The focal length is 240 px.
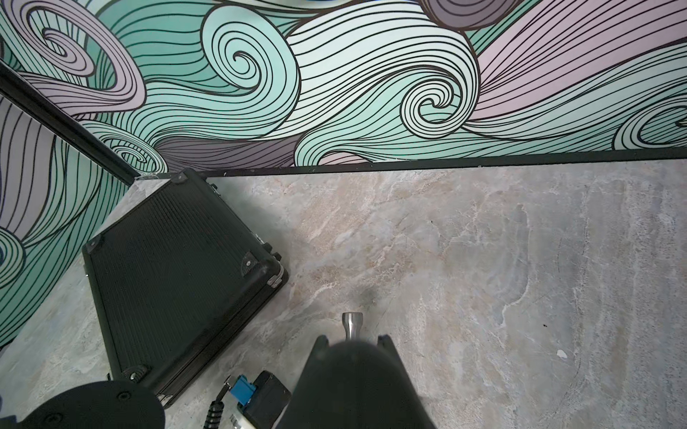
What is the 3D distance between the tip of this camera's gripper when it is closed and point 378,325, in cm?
22.5

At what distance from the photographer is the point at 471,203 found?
373mm

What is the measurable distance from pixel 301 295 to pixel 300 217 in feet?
0.425

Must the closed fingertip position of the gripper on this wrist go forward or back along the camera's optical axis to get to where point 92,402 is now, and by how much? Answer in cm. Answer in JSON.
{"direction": "forward", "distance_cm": 3.1}

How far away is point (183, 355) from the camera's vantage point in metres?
0.274

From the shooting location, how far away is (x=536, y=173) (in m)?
0.379

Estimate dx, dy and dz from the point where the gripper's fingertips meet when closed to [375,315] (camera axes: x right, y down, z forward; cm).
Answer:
(3.3, 7.3, 21.4)

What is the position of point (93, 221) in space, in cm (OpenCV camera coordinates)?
(-59.0, 1.9, 55.4)

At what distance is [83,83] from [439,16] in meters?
0.614

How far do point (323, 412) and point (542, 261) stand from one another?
0.354m

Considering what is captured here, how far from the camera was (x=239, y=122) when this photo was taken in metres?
0.457

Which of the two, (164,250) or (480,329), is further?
(164,250)

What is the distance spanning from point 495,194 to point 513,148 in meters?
0.113

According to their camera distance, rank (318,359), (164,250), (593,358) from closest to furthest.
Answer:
(318,359) < (593,358) < (164,250)

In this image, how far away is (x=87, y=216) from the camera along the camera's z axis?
1.784 ft

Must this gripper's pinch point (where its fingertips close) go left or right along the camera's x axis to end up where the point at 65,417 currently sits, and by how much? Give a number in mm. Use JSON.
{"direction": "left", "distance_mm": 136}

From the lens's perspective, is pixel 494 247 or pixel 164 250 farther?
pixel 164 250

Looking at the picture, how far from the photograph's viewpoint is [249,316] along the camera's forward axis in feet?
1.057

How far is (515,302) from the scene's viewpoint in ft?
0.949

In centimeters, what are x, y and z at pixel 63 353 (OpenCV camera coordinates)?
(-43.7, 20.0, 36.8)

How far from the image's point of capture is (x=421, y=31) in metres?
0.311

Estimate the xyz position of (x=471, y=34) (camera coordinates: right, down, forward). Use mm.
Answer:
(155, -211, 307)

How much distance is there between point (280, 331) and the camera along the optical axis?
320 millimetres

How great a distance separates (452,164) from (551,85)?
0.539ft

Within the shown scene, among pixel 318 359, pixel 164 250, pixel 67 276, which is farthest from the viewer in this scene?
pixel 67 276

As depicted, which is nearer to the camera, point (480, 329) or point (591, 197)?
point (480, 329)

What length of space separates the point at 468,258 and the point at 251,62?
0.418 meters
